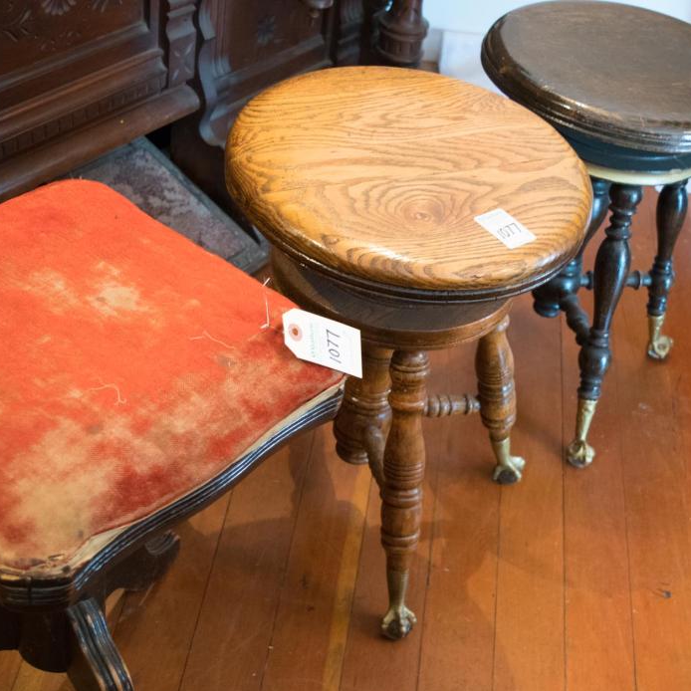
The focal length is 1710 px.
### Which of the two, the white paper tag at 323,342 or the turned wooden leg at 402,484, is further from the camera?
the turned wooden leg

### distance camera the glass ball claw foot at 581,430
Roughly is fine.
2.2 metres

